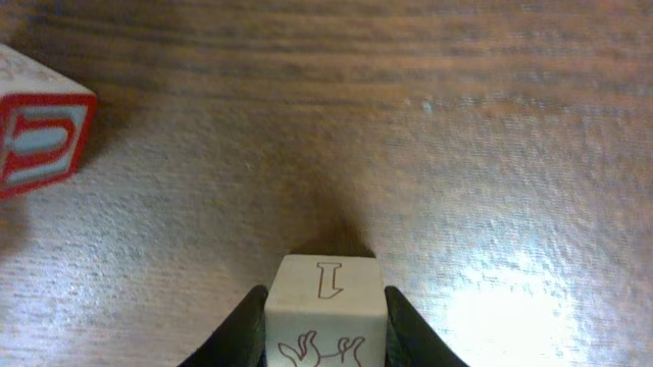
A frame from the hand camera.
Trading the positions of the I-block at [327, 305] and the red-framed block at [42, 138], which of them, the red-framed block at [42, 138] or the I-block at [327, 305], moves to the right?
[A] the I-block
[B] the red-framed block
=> B
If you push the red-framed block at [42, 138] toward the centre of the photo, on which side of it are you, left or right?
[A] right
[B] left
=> B
